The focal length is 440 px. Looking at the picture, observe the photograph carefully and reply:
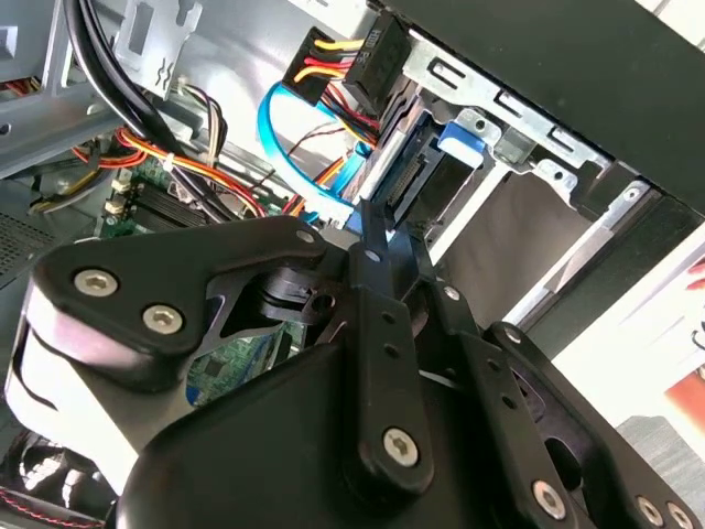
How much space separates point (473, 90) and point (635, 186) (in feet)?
0.223

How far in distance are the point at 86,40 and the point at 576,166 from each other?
0.197 m

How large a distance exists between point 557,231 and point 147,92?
25.6 cm

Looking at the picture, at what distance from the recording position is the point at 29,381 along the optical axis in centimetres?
7.8

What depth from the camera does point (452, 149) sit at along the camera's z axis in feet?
0.509

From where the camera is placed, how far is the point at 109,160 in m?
0.289

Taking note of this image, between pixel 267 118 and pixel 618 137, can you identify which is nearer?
pixel 618 137

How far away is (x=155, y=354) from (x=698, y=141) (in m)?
0.165

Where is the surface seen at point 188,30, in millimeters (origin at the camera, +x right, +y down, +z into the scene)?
(-88, -127, 236)

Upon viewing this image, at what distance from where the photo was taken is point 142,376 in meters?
0.067

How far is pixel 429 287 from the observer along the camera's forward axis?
0.405ft

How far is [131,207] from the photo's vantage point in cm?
33.3

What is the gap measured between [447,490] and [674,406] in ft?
2.199

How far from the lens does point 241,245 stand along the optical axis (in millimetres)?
97

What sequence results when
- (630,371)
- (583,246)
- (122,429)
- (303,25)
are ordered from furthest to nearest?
(630,371)
(303,25)
(583,246)
(122,429)

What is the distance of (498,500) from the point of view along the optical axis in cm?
6.6

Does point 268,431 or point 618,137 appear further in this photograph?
point 618,137

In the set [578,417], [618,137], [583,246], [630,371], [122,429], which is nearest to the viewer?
[122,429]

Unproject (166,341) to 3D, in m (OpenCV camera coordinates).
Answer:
(-0.028, 0.012, 0.067)

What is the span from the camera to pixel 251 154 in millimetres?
332

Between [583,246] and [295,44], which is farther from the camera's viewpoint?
[295,44]

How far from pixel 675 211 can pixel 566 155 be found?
0.140 feet

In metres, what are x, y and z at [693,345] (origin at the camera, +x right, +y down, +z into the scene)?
(0.306, 0.074, 0.385)
